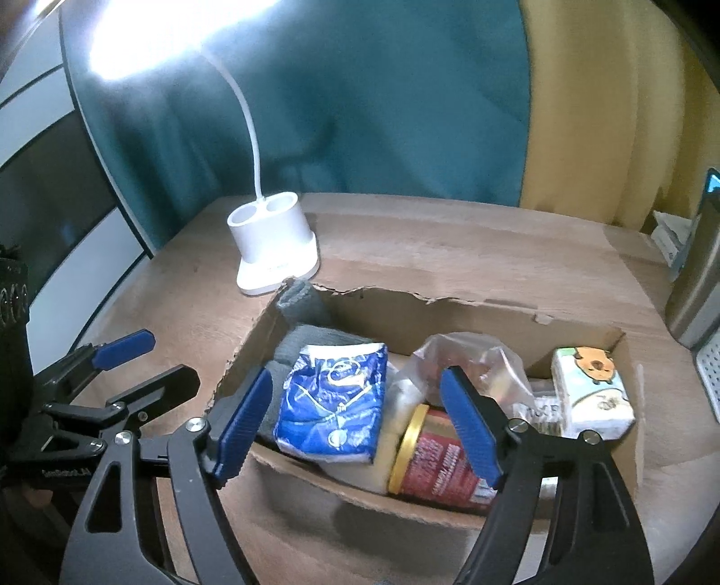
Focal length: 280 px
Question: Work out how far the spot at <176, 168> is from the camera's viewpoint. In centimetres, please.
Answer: 45.9 centimetres

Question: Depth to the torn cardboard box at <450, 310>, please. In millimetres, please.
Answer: 165 millimetres

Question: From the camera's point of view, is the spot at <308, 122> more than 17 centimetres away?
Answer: Yep

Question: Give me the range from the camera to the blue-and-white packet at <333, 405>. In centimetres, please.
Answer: 14.1 centimetres

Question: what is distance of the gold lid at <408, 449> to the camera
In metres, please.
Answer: 0.118 metres

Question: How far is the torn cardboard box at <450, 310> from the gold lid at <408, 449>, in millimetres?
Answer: 87 millimetres

